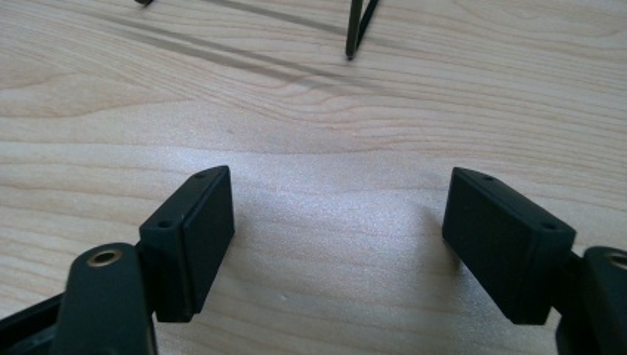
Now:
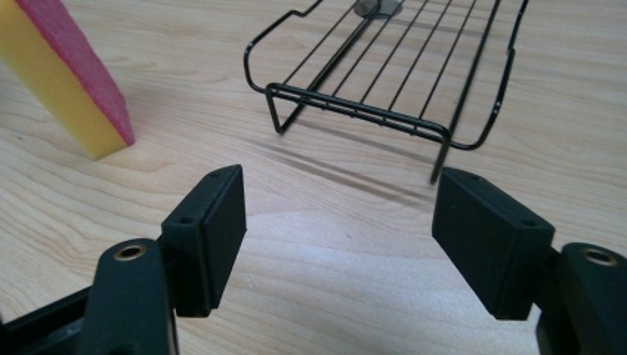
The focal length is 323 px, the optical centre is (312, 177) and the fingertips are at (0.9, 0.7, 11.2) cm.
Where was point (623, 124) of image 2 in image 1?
out of view
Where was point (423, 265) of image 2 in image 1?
[332, 162]
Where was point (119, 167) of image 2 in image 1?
out of view
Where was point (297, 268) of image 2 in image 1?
[152, 179]
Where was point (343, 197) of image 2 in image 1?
[227, 82]
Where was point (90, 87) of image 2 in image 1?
out of view
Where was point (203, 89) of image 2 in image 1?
out of view
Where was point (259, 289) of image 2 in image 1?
[91, 212]
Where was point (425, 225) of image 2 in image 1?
[337, 112]
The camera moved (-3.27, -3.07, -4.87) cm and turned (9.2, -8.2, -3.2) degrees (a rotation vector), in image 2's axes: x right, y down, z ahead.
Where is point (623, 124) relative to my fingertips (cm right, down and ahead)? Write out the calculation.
In image 1: out of view, so can't triangulate
Depth by eye ≈ 20.7 cm
Right of the camera ≈ 20.1 cm
Down from the camera ≈ -3.4 cm
From the fingertips = (right, down, depth) - fingertips = (20.1, -3.4, 20.7) - (0.9, 0.7, 11.2) = (19.2, -4.1, 9.5) cm
Would the fingertips close on that exact spot? no
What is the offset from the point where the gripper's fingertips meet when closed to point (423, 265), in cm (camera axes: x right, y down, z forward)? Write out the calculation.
In image 1: (332, 162)
Lens distortion: small
With the camera's turn undone = (332, 162) rotated by (-9.2, 8.2, 3.2) degrees = (379, 217)
Shift in y = 217 - 265 = -48 px
Pixels from centre = 217 - 177 = 40 px
Depth = (focal length · move down - pixels from centre · move ahead) / shift = (323 · (-3.07) - 40 · (-4.87)) / (-48) = (-991.61 - (-194.8)) / (-48) = -796.81 / (-48) = 16.6 cm
Right of the camera = (x - centre x) · depth / focal length = (423 - 312) · 16.6 / 323 = 5.7 cm
Down from the camera = (y - centre y) · depth / focal length = (265 - 177) · 16.6 / 323 = 4.5 cm
From the fingertips = (right, down, depth) - fingertips = (5.7, 4.5, 16.6) - (0.9, 0.7, 11.2) = (4.8, 3.8, 5.4) cm
Would the fingertips close on that exact spot? no
